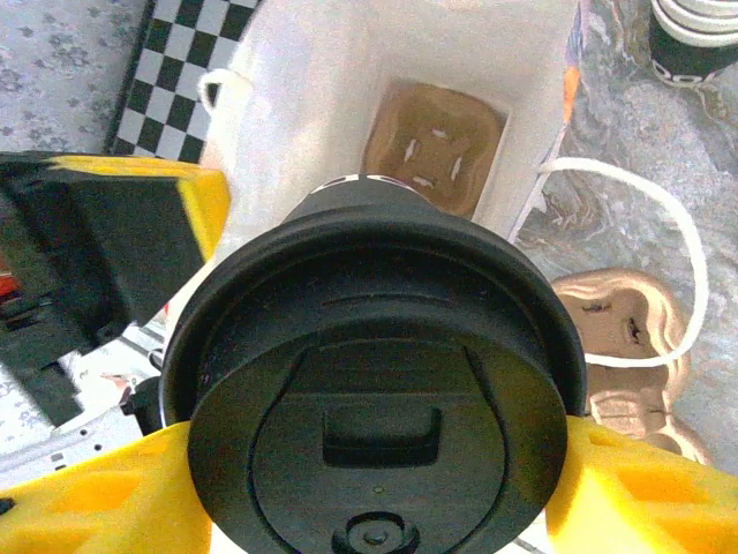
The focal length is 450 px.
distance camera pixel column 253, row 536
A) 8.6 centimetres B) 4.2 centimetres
A)
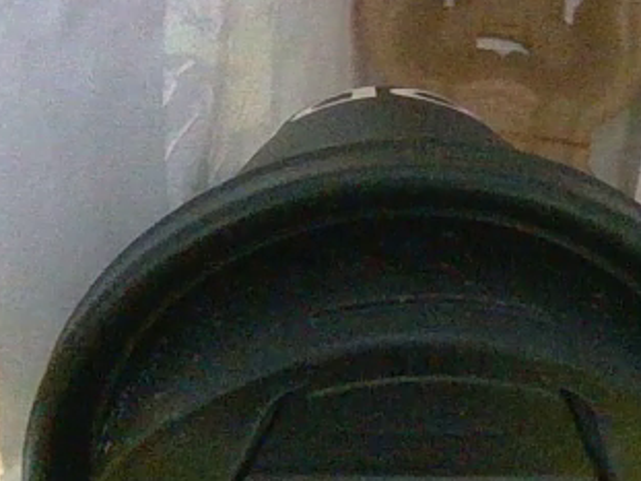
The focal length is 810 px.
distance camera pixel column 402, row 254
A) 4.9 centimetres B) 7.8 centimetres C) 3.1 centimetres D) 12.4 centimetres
B)
